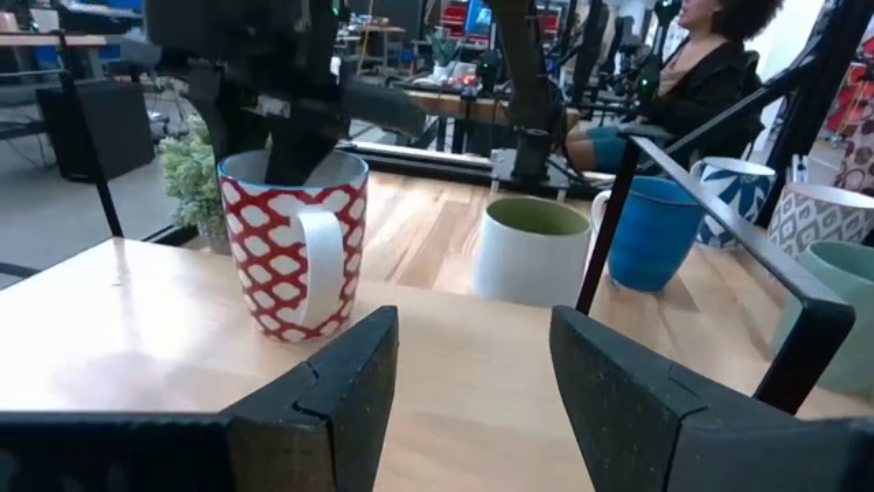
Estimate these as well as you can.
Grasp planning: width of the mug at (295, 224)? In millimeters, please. 71 mm
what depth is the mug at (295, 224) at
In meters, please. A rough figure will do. 0.23 m
